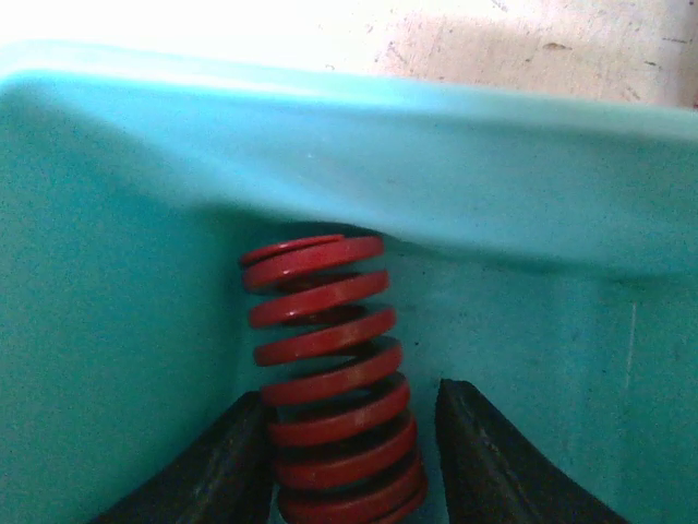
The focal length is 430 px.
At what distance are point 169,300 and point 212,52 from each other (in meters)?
0.074

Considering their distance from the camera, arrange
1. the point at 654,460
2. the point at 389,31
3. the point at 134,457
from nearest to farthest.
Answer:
1. the point at 134,457
2. the point at 654,460
3. the point at 389,31

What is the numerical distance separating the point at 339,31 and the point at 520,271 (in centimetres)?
7.5

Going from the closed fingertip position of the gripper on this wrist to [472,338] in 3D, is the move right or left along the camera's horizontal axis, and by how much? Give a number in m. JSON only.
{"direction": "right", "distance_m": 0.029}

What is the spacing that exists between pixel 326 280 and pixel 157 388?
0.114ft

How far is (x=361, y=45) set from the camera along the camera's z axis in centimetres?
10.7

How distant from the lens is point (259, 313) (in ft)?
0.252

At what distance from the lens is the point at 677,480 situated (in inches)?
3.19

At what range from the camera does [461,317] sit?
3.92 inches

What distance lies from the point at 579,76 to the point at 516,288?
55mm

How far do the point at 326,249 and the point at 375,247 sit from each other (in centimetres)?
1.2

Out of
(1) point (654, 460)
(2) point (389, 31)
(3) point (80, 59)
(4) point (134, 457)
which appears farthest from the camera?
(2) point (389, 31)

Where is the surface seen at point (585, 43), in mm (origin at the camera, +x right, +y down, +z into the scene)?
(59, -54, 104)

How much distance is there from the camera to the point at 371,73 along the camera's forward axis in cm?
10.6

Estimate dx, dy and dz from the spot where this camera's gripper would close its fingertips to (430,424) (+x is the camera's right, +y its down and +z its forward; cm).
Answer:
(1.9, 0.5, 0.3)

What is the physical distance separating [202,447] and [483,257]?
0.066 meters

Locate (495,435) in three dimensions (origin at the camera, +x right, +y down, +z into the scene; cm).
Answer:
(2.3, 2.7, 6.6)

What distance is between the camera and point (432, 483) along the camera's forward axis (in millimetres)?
97

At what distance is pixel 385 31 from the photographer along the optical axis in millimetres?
107

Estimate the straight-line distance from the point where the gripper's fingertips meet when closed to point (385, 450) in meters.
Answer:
0.022

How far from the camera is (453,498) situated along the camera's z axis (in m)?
0.080

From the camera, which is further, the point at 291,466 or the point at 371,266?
the point at 371,266

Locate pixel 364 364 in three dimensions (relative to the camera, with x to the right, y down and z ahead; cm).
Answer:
(0.3, 1.9, 7.7)

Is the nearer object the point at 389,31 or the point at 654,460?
the point at 654,460

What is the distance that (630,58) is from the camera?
0.338 ft

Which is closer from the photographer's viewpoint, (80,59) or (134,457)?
(80,59)
